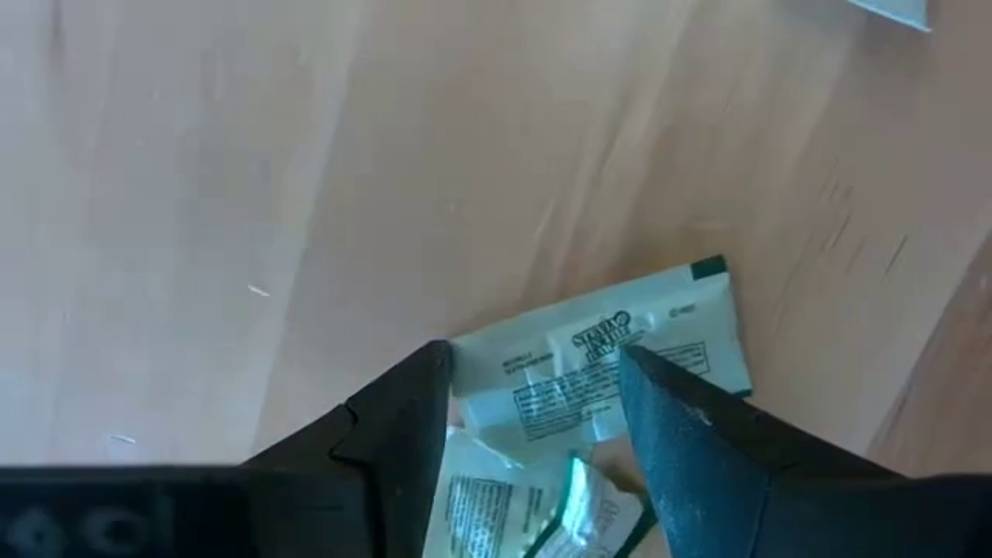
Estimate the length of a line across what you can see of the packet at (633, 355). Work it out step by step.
Physical span ≈ 5.8 cm
Opposite edges: (461, 409), (735, 324)
Span in the image = √((735 − 461)² + (409 − 324)²) = 287 px
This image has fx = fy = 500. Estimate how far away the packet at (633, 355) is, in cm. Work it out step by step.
Distance = focal length × physical span ÷ span in the image = 500 × 5.8 ÷ 287 = 10.1 cm
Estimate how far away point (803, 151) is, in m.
0.10
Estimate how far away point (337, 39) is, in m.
0.09
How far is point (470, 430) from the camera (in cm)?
10.4
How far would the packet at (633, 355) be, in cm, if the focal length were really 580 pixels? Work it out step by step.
Distance = focal length × physical span ÷ span in the image = 580 × 5.8 ÷ 287 = 11.7 cm
